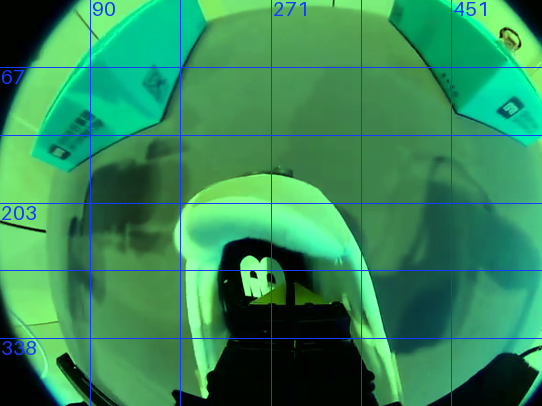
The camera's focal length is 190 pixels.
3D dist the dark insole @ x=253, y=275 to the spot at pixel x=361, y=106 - 0.193 m
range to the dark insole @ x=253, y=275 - 0.109 m
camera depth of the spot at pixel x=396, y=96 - 0.170 m
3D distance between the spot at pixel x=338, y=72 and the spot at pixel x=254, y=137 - 0.138 m
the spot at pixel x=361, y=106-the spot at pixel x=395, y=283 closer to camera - the spot at pixel x=395, y=283
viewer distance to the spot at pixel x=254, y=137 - 0.180 m
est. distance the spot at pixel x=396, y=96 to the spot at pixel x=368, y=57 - 0.082 m
